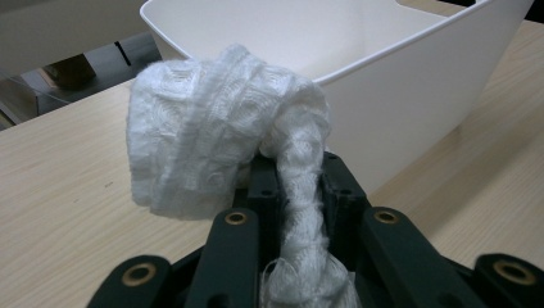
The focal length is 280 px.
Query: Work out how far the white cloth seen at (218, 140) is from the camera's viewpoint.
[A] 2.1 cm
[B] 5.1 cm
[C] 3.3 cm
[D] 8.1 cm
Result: D
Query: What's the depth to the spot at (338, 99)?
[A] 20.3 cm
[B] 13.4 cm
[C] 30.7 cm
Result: B
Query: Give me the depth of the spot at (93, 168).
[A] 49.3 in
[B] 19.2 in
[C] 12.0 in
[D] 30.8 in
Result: C
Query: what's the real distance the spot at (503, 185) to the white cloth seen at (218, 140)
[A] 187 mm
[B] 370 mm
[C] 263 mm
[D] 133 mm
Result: C
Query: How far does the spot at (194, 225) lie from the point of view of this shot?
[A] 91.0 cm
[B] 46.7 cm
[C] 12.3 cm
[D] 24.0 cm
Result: D
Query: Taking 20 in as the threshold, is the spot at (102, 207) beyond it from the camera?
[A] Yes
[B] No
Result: B
